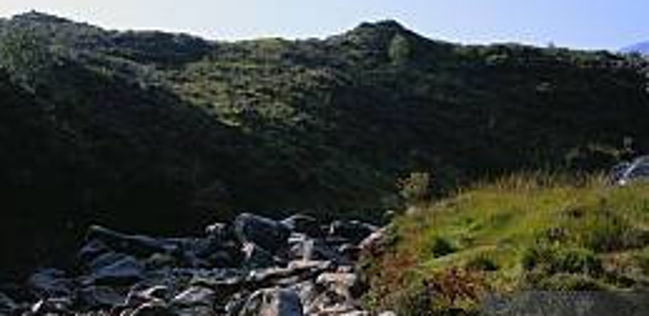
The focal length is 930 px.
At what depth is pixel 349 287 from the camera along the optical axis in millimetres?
22503

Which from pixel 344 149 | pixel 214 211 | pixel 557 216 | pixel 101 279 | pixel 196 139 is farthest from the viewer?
pixel 344 149

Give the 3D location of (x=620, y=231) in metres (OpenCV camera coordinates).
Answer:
(6.19, 1.55, 19.33)

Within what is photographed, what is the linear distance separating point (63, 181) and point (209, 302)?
20667mm

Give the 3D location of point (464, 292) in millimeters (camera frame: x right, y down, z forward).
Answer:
(2641, 2521, 17315)

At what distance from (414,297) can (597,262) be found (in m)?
3.44

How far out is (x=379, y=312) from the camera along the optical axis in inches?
723

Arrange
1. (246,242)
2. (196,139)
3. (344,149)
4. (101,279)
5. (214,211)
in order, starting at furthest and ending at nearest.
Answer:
(344,149) > (196,139) > (214,211) > (246,242) > (101,279)

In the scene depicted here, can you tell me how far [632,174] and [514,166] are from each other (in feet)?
47.9

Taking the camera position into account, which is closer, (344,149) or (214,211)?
(214,211)

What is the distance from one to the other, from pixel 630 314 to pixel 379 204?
1637 inches

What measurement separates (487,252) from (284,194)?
35.7m

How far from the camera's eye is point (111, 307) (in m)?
25.9

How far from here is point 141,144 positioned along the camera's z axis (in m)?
52.9

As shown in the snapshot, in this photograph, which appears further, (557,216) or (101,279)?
(101,279)

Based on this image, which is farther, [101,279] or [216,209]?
[216,209]

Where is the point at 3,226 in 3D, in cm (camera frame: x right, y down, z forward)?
(-1274, 277, 3717)

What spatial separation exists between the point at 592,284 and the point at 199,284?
1382 centimetres

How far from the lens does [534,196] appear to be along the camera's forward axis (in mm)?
24381

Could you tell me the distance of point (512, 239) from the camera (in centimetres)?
2052

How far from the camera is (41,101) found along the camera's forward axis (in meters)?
52.4

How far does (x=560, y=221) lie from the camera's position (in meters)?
20.4

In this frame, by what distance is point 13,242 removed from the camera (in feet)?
118
